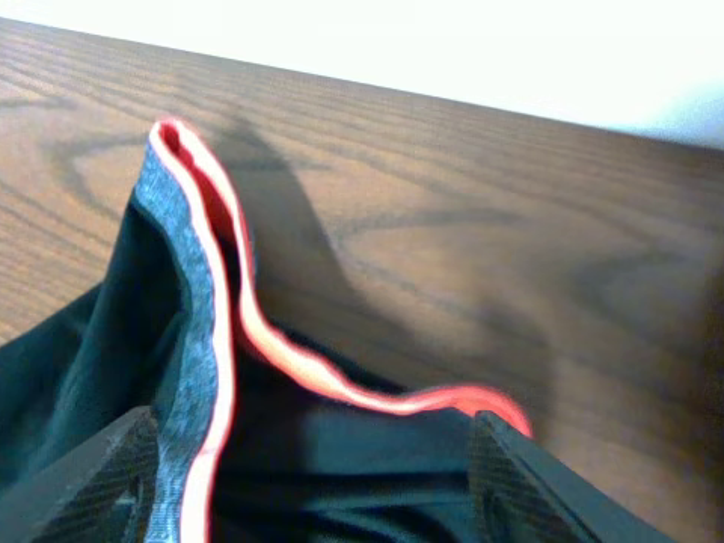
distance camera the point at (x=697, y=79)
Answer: approximately 23.5 cm
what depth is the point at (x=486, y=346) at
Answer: approximately 24.7 cm
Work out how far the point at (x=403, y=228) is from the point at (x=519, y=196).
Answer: approximately 6.4 cm
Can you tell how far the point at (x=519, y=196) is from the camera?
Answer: approximately 27.1 cm
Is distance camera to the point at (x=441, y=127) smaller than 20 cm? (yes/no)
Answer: no
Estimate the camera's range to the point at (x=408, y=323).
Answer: approximately 25.5 cm
